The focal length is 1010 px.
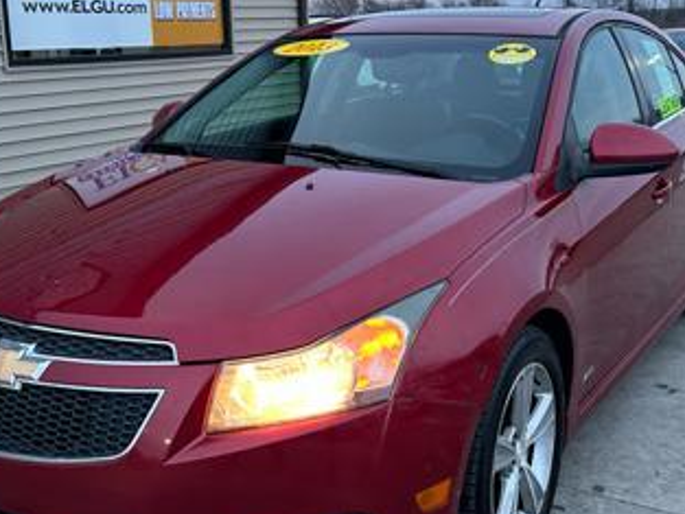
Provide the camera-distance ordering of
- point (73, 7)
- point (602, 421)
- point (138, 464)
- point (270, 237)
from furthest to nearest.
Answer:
point (73, 7), point (602, 421), point (270, 237), point (138, 464)

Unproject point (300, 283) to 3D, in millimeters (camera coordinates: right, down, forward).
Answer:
(-101, 63, 2431)

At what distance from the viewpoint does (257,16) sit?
10.1 meters

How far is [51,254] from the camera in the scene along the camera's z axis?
8.94 ft

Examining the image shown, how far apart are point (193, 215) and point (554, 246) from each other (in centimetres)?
106

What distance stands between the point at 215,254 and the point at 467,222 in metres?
0.69

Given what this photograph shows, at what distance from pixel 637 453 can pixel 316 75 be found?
1.84 m

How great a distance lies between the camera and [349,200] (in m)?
2.90

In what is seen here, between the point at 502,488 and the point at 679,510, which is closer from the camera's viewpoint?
the point at 502,488

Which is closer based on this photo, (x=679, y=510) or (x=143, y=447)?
(x=143, y=447)

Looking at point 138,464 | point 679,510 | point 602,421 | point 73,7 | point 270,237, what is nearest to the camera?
point 138,464

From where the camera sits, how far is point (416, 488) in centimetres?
240

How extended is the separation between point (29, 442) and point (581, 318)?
5.57 feet

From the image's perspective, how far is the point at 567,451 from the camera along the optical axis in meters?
3.71

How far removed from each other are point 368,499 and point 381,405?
0.22 metres

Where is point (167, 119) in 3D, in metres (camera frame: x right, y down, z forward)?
(-0.70, -0.56, 4.02)

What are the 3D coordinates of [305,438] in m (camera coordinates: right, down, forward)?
(-0.08, 0.40, 2.26)

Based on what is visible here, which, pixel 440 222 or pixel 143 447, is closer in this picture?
pixel 143 447

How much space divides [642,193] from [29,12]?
5.36 metres

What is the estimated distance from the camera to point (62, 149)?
26.2ft

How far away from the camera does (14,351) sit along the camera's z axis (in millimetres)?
2421

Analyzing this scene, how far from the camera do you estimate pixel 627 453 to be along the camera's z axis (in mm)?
3718

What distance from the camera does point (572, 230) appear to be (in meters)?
3.12
